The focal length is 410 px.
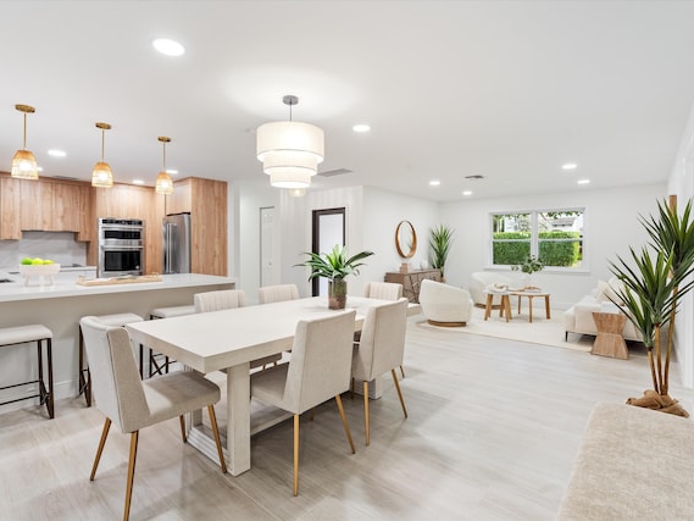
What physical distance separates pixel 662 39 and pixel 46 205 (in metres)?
7.43

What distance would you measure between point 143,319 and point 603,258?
748 centimetres

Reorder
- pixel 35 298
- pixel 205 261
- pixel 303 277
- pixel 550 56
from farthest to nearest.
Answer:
pixel 303 277 > pixel 205 261 > pixel 35 298 > pixel 550 56

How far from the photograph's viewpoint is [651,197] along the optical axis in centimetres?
691

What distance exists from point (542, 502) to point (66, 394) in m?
3.57

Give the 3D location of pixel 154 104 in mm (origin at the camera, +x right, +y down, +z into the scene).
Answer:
(-1473, -1193, 3101)

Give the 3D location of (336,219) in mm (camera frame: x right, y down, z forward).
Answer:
(-203, -757, 7440)

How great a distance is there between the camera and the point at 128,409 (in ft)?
6.37

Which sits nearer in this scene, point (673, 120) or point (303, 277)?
point (673, 120)

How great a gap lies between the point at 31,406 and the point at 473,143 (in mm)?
4583

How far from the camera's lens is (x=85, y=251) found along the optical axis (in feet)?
22.5

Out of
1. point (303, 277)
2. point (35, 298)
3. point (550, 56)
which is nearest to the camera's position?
point (550, 56)

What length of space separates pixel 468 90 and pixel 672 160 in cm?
384

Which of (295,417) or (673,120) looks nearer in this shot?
(295,417)

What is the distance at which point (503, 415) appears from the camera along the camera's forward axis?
3.07 m

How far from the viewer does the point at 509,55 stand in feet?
7.85

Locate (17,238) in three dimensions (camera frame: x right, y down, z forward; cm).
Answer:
(-480, -32, 589)

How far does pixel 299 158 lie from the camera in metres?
2.84

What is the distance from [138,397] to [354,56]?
2182mm

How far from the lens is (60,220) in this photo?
6327 millimetres

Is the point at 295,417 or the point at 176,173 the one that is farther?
the point at 176,173

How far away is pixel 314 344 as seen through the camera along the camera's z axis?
87.0 inches

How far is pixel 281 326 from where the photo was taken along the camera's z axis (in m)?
2.66
